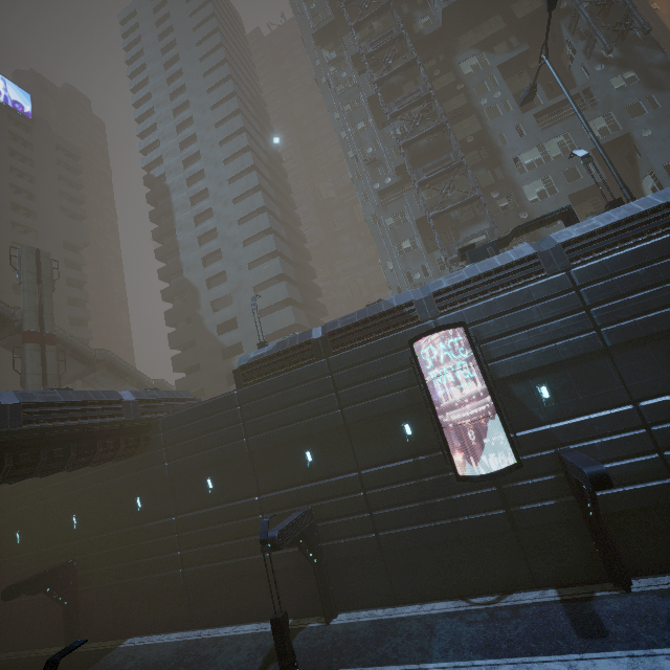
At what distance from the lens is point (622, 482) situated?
42.7 ft

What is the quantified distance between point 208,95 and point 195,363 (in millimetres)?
36142

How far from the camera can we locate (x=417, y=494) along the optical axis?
50.9 ft

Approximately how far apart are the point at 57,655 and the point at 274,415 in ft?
40.8

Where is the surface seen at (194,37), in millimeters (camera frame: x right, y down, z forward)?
(-20228, -42786, 48125)

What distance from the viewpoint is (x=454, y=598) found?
1459 centimetres

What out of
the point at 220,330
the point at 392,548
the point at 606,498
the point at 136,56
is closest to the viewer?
the point at 606,498

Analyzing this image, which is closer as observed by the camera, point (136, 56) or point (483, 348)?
point (483, 348)

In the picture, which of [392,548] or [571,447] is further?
[392,548]

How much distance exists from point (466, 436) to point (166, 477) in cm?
1794

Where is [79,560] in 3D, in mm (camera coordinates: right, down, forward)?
(-16917, 14910, 22141)

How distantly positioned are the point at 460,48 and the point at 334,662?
47968 millimetres

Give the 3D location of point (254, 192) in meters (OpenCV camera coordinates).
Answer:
(-9.80, -17.49, 41.00)

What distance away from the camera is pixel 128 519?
21.5m

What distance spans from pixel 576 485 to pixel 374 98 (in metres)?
38.1

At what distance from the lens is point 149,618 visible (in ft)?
65.1

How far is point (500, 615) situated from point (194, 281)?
40.8 metres

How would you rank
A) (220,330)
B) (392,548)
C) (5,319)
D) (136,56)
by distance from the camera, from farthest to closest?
(136,56) → (220,330) → (5,319) → (392,548)

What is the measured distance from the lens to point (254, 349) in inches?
1444

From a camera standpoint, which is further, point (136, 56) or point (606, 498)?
point (136, 56)

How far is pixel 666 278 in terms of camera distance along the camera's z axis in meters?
13.5

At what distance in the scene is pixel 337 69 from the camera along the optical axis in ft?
127

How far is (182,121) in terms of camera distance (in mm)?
46312
